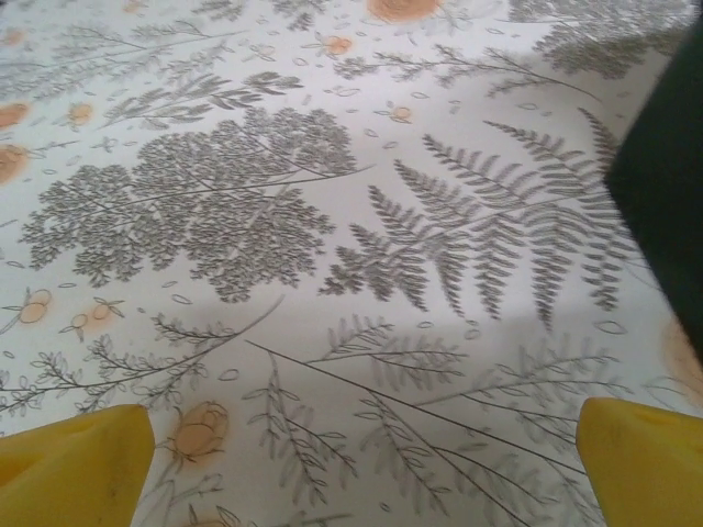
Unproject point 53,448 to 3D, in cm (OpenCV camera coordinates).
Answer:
(-5.1, 3.1, 7.1)

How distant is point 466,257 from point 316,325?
0.063 meters

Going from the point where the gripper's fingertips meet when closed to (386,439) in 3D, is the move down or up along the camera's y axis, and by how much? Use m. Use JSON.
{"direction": "down", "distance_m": 0.022}

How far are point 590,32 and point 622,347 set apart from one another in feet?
0.563

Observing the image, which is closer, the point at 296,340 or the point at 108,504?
the point at 108,504

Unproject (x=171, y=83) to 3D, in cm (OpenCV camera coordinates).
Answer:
(-10.2, -10.1, 23.7)

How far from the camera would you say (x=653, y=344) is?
0.141 m

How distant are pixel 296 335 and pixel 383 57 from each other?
0.521 feet

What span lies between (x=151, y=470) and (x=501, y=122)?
0.650ft

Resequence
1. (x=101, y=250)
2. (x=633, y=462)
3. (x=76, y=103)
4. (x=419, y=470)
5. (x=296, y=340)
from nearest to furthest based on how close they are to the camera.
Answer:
(x=633, y=462) < (x=419, y=470) < (x=296, y=340) < (x=101, y=250) < (x=76, y=103)

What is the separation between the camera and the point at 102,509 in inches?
3.06

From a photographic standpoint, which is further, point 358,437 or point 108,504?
point 358,437

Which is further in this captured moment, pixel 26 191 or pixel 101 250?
pixel 26 191

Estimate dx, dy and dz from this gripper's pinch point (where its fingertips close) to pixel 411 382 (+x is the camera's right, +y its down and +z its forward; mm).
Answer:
(17, 6, 50)

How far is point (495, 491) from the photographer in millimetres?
126

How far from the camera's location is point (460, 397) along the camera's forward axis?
14.0 cm

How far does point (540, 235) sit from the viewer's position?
0.166 meters

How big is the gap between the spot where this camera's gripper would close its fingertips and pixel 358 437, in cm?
4.9

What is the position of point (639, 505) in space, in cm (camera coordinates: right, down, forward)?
(5.0, 4.2, 7.4)

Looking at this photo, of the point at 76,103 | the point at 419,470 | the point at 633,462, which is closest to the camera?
the point at 633,462

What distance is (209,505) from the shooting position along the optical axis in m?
0.132

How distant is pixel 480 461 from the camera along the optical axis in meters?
0.130

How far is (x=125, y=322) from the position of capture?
167 millimetres

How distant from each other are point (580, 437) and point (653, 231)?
9.6 centimetres

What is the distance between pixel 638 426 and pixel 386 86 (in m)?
0.189

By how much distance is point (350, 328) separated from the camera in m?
0.156

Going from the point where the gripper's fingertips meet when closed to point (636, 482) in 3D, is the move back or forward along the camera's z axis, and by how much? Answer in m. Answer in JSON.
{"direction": "back", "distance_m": 0.018}
